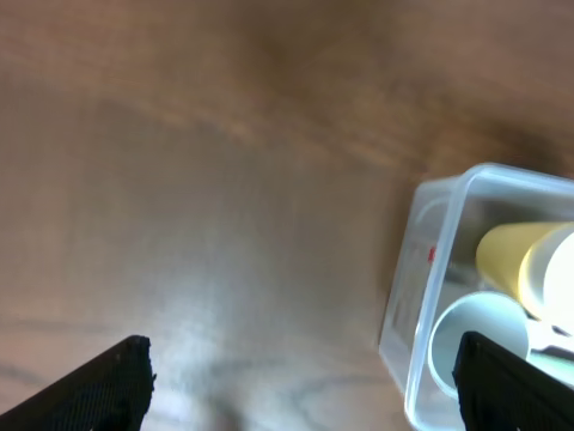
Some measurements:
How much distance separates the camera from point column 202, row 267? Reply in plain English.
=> Looking through the camera, point column 202, row 267 is about 33.3 cm away.
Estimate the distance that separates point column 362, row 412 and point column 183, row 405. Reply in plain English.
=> Straight-line distance, point column 362, row 412 to point column 183, row 405: 16.2 cm.
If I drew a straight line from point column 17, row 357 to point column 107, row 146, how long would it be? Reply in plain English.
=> From point column 17, row 357 to point column 107, row 146 it is 19.1 cm.
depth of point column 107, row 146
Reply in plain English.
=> The image puts point column 107, row 146 at a depth of 31.9 cm.
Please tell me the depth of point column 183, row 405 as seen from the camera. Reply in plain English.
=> From the lens, point column 183, row 405 is about 34.1 cm away.
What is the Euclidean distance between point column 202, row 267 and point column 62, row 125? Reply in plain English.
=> Point column 202, row 267 and point column 62, row 125 are 16.1 cm apart.
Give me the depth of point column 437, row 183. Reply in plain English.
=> Measured from the camera, point column 437, row 183 is 30.4 cm away.
